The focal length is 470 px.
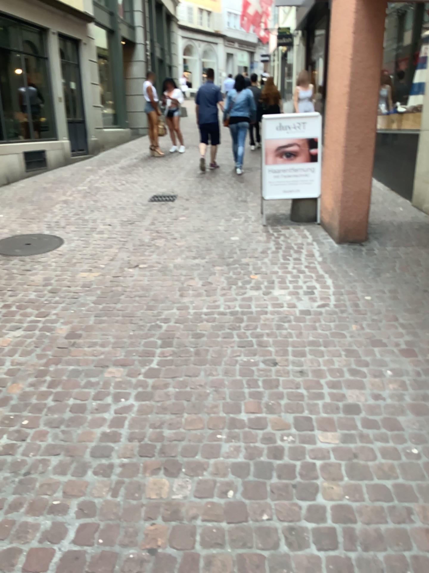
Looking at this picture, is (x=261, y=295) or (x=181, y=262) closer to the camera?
(x=261, y=295)

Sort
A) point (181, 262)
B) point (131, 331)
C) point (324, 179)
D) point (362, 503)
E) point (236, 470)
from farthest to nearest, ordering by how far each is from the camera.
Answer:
point (324, 179)
point (181, 262)
point (131, 331)
point (236, 470)
point (362, 503)

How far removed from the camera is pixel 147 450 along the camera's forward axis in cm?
214

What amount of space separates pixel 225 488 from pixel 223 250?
2836mm

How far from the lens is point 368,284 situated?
3639 mm

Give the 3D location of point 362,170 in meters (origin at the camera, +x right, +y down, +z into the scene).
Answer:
(1.39, -1.03, 4.39)

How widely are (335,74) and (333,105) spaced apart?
10.6 inches

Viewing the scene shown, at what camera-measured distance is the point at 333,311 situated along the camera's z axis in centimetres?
328

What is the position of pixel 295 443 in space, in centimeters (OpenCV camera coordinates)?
(37, 74, 214)

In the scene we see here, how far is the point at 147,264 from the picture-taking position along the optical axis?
169 inches

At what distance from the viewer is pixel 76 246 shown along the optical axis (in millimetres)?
4812

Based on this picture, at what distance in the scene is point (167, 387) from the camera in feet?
8.42

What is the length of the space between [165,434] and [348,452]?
841 mm

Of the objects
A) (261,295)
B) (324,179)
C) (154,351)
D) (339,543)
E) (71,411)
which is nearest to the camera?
(339,543)

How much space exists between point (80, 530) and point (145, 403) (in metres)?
0.77

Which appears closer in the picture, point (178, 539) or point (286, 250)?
point (178, 539)

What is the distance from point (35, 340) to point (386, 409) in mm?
2178

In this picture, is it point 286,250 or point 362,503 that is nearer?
point 362,503

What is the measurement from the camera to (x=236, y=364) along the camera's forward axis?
2.74 metres

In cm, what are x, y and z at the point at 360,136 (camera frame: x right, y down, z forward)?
(134, -131, 430)

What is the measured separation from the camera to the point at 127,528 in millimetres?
1756

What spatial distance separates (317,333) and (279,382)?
1.93 feet

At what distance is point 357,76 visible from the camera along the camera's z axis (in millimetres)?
4164
